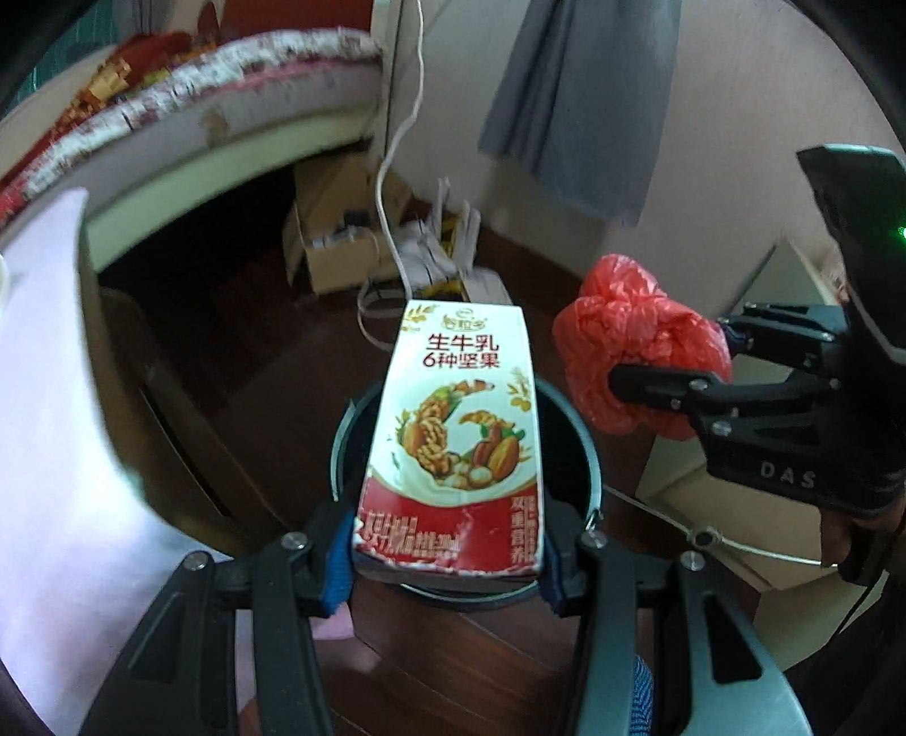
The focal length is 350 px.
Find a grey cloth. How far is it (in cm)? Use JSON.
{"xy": [580, 103], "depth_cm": 34.4}
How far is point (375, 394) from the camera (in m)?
0.315
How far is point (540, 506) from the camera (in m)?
0.087
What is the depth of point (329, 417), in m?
0.564
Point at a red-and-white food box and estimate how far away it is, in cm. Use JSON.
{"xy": [451, 509], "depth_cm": 9.0}
